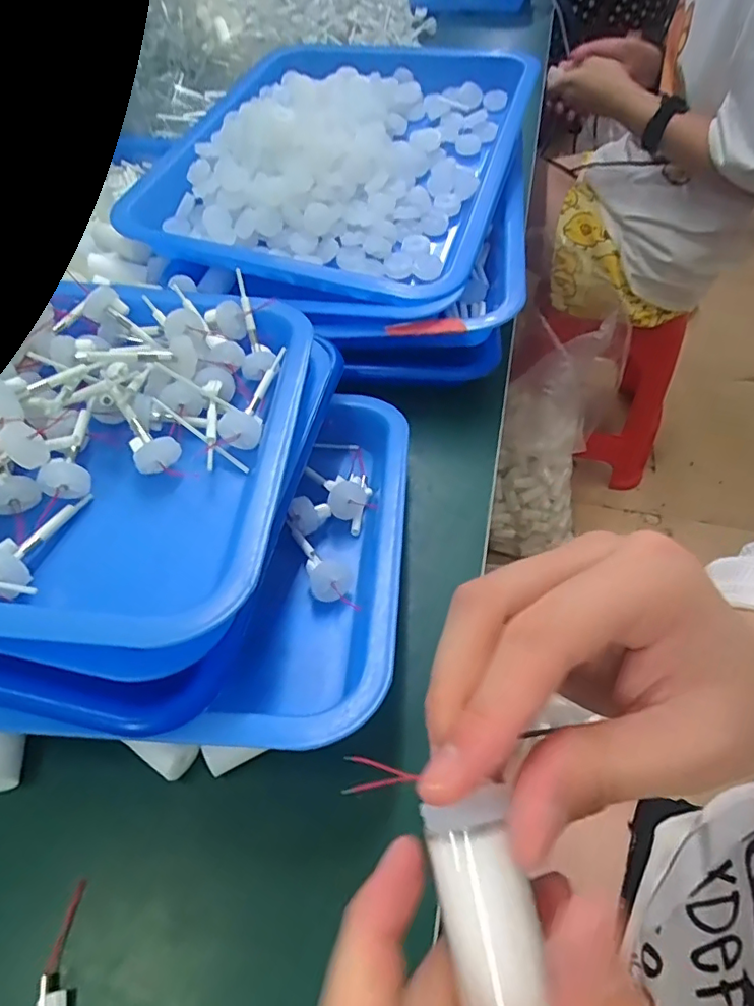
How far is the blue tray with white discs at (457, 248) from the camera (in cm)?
46.1
